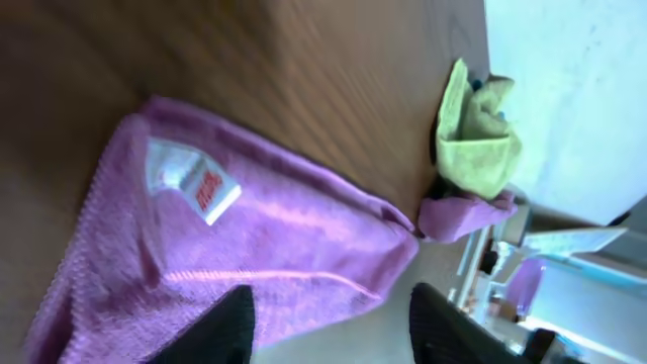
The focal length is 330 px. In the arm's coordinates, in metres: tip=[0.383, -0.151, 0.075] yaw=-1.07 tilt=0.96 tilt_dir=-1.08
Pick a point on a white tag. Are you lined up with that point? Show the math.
White tag: pixel (183, 170)
Where the gripper would land if it went straight down: (165, 213)
Offset right in the image: about 0.009 m
Offset up in the image: about 0.018 m
Image right, in the arm's axes = (cos(yaw), sin(yaw)) = (cos(-1.07), sin(-1.07)) = (0.480, -0.877)
Image up, in the arm's axes = (-sin(yaw), cos(yaw)) = (0.877, 0.480)
Move = offset right * image right + offset up * image up = 0.009 * (0.480, -0.877) + 0.018 * (0.877, 0.480) = (0.020, 0.001) m
New position = tip + move = (0.383, -0.151) + (0.020, 0.001) = (0.403, -0.150) m
Length of the move = sqrt(0.020^2 + 0.001^2) = 0.02002 m
Lined up (within 0.02 m)? 0.02002 >= 0.02, so no
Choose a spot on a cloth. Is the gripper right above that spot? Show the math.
Cloth: pixel (477, 141)
Where the gripper would land if it went straight down: (165, 213)
Offset right in the image: about 0.375 m
Offset up in the image: about -0.062 m, ignoring height (the point only appears above the landing spot because of the viewpoint)
Image right, in the arm's axes = (cos(yaw), sin(yaw)) = (cos(-1.07), sin(-1.07)) = (0.480, -0.877)
Image up, in the arm's axes = (-sin(yaw), cos(yaw)) = (0.877, 0.480)
Move = offset right * image right + offset up * image up = 0.375 * (0.480, -0.877) + (-0.062) * (0.877, 0.480) = (0.126, -0.359) m
New position = tip + move = (0.383, -0.151) + (0.126, -0.359) = (0.509, -0.510) m
Length of the move = sqrt(0.126^2 + (-0.359)^2) = 0.380 m
Lined up (within 0.02 m)? 0.380 >= 0.02, so no
